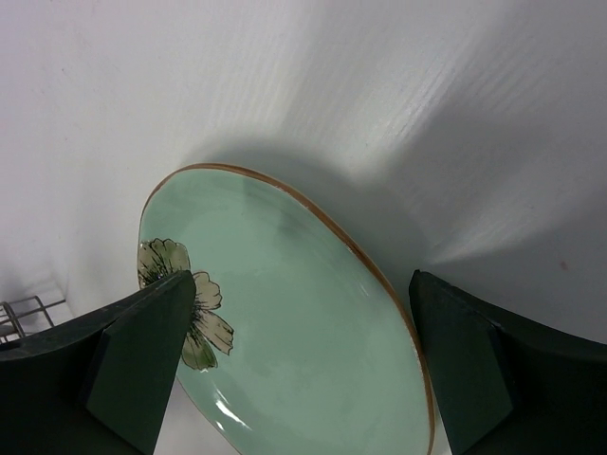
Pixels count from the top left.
**Question:** For this image, determine the depth of the plate at (303, 294). I need it in centimeters. Answer in JSON.
**Answer:** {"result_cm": 17.4}

**Question:** How much distance lies between the plate at (303, 294) and the surface at (66, 264), point to point (centimeters)? Answer in JSON.
**Answer:** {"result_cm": 32.4}

**Question:** Say which is more distant from the camera: the surface at (382, 267) or the surface at (462, 33). Answer in JSON.
**Answer:** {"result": "surface at (382, 267)"}

**Question:** The surface at (298, 341) is less than 10 cm from camera, true? Answer in JSON.
**Answer:** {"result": false}

**Question:** Find which of the surface at (65, 305) and the surface at (425, 102) lies farther from the camera. Answer in JSON.
**Answer:** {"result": "surface at (65, 305)"}

